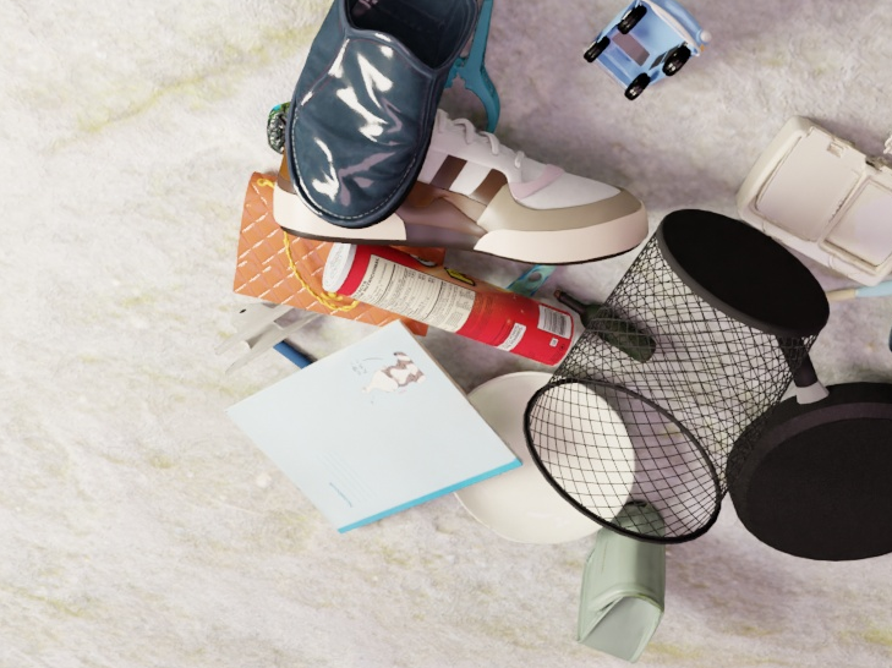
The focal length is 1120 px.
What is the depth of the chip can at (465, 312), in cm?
93.9
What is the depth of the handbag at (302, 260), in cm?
96.7
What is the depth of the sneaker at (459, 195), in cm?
87.7
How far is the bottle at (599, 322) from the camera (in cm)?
100.0
